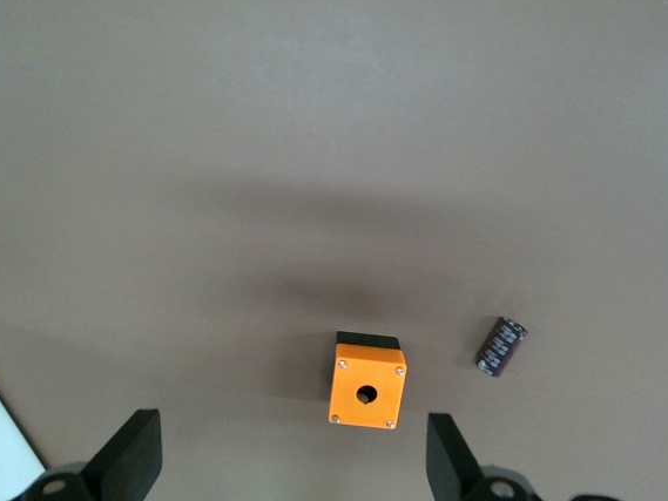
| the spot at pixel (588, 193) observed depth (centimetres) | 47.3 |
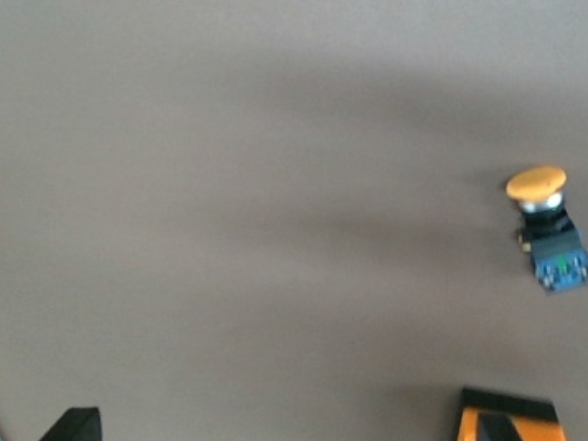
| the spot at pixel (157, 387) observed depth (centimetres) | 54.5 |
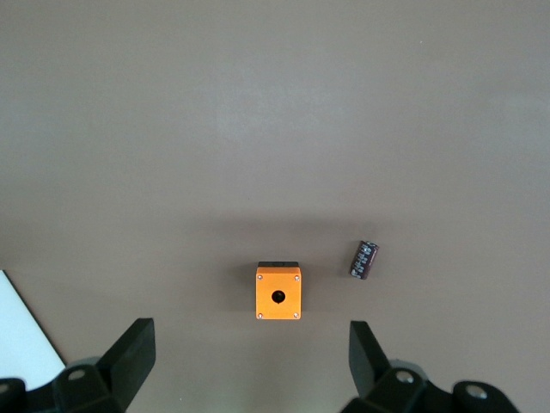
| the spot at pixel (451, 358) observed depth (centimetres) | 61.5 |
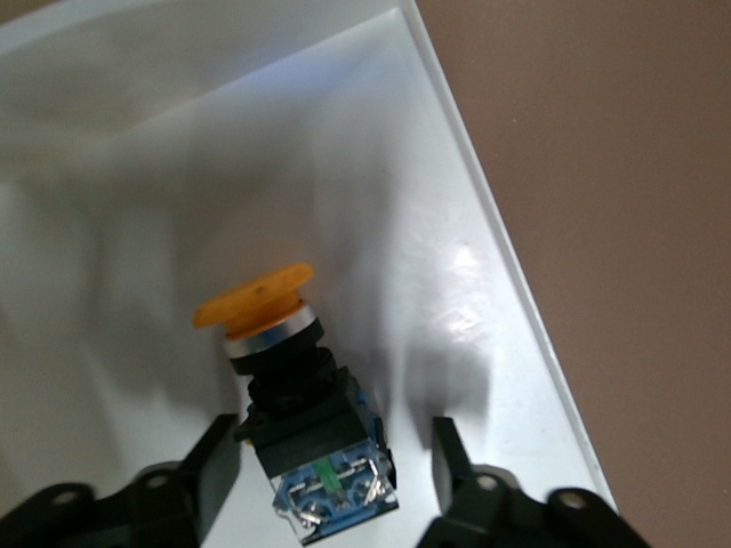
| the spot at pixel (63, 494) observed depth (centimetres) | 10.5 |
